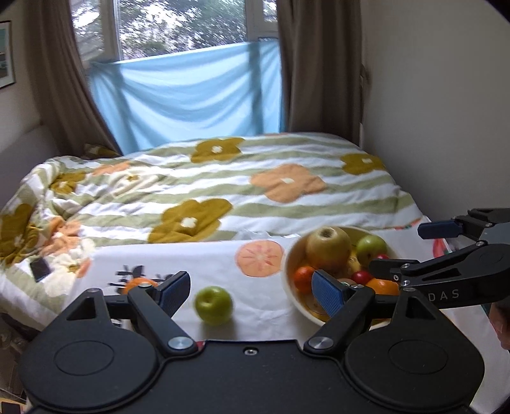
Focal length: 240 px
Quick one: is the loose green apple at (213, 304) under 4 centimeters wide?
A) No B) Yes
A)
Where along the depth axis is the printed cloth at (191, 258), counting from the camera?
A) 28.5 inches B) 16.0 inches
B)
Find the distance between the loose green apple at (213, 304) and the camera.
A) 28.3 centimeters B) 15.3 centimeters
A)
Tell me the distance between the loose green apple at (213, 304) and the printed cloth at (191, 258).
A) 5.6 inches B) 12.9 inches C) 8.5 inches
A)
